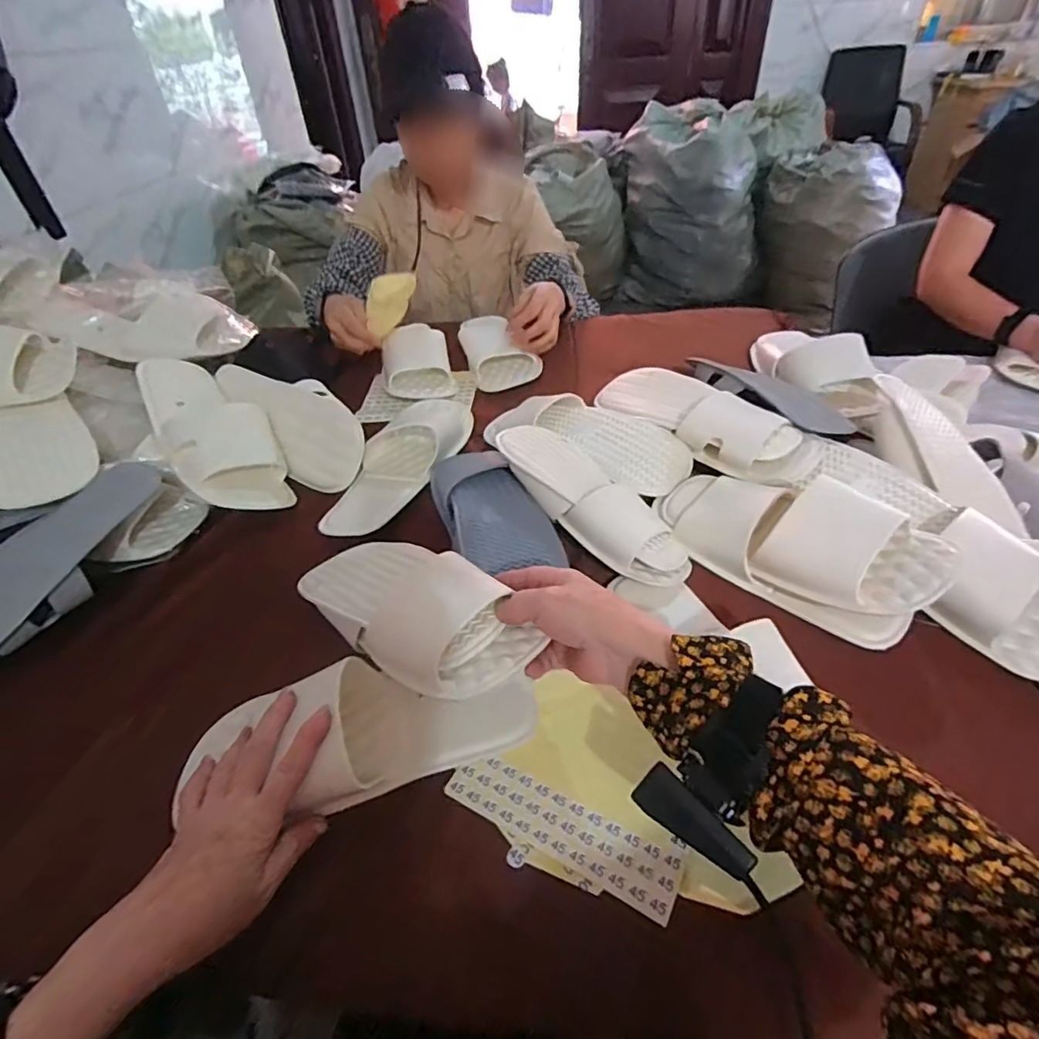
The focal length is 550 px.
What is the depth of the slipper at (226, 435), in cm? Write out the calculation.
Opposite edges: (138, 364), (295, 503)
True size across the view ≈ 25.6 cm
Size in the image = √((295 − 138)² + (503 − 364)²) = 210 px
Distance from the camera = focal length × true size / size in the image = 550 × 25.6 / 210 = 67.0 cm
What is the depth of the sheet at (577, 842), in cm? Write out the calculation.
Opposite edges: (446, 784), (677, 894)
True size across the view ≈ 17.8 cm
Size in the image = √((677 − 446)² + (894 − 784)²) = 256 px
Distance from the camera = focal length × true size / size in the image = 550 × 17.8 / 256 = 38.2 cm
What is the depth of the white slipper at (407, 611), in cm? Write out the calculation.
Opposite edges: (353, 546), (501, 684)
True size across the view ≈ 16.8 cm
Size in the image = √((501 − 353)² + (684 − 546)²) = 202 px
Distance from the camera = focal length × true size / size in the image = 550 × 16.8 / 202 = 45.7 cm
